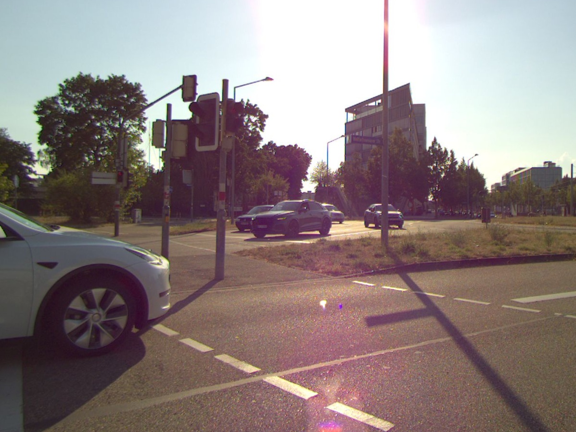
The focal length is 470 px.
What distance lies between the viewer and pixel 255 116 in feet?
218

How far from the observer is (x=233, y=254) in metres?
11.6

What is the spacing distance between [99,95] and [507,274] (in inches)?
2681

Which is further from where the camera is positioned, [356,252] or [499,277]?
[356,252]

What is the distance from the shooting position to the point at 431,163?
71.3 meters

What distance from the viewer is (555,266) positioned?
964 cm

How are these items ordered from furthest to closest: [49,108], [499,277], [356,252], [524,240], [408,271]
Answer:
1. [49,108]
2. [524,240]
3. [356,252]
4. [408,271]
5. [499,277]

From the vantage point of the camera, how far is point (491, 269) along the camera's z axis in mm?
9273

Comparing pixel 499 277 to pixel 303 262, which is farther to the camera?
pixel 303 262

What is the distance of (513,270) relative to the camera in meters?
9.35

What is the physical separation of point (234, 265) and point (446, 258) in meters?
4.62

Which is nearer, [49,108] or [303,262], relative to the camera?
[303,262]

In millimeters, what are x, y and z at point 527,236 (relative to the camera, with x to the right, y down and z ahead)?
(7946, 664, 15048)

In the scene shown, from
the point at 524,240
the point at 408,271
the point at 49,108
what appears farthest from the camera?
the point at 49,108

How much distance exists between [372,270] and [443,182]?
66655mm

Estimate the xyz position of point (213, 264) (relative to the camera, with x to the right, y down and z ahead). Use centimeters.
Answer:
(-131, 83, 870)

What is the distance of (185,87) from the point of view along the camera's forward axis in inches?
717

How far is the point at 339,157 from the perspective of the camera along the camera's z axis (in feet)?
216

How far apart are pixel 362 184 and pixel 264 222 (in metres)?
46.3

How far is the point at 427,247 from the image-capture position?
38.5ft

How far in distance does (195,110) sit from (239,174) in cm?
5862

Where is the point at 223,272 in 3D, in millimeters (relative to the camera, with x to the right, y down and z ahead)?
(-1149, 965, 8752)

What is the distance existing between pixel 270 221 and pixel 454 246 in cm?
1031
